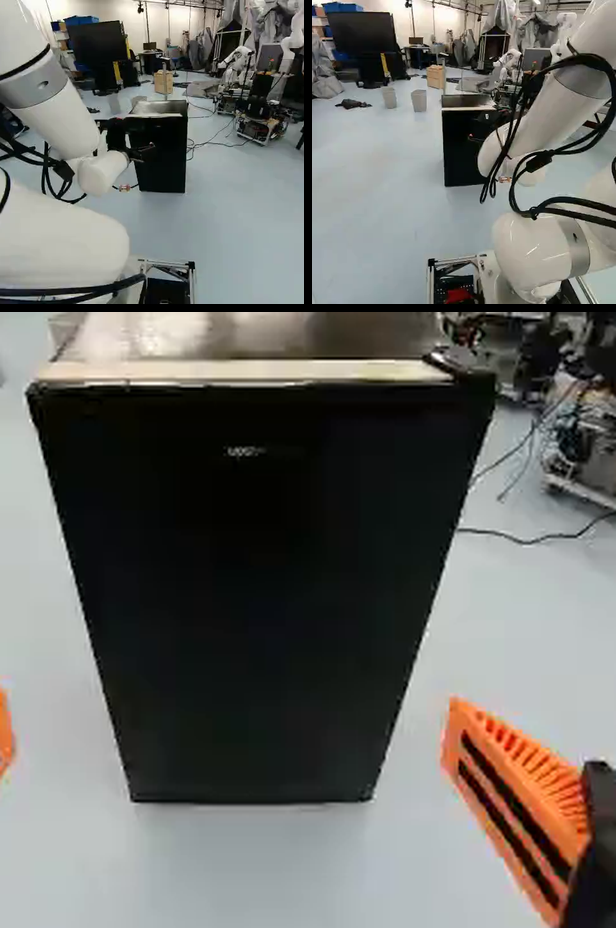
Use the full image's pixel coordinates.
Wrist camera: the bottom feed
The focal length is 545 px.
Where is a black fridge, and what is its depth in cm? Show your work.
Location: (259, 568)
Endpoints: (66, 548), (449, 545)
Apparent size = √((449 − 66)² + (548 − 545)²) = 383 px
True size ≈ 45.7 cm
Distance = focal length × true size / apparent size = 545 × 45.7 / 383 = 65.0 cm
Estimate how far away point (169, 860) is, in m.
0.95
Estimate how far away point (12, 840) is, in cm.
98.3
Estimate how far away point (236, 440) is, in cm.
56.0
